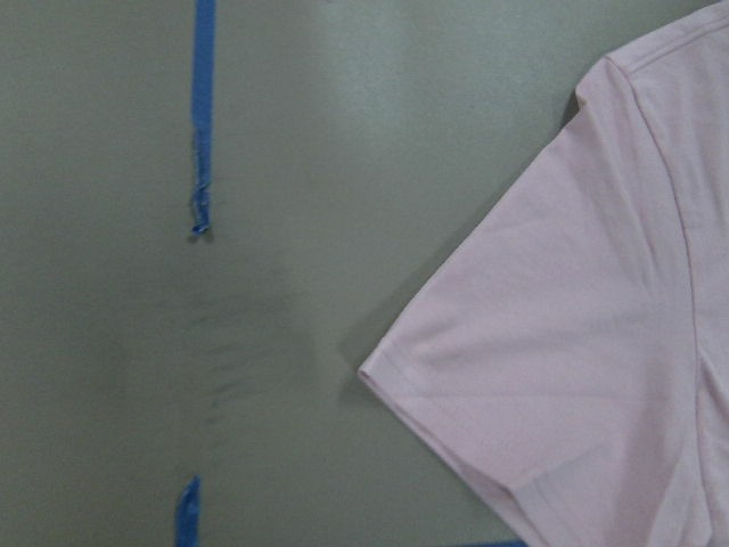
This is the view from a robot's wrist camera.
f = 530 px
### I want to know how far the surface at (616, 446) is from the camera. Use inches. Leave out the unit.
10.3

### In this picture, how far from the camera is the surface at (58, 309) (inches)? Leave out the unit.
9.2

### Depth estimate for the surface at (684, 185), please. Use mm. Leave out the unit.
287

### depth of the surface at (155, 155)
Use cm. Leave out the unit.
25.0

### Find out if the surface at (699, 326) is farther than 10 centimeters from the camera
yes

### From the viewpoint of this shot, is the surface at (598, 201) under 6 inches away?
no

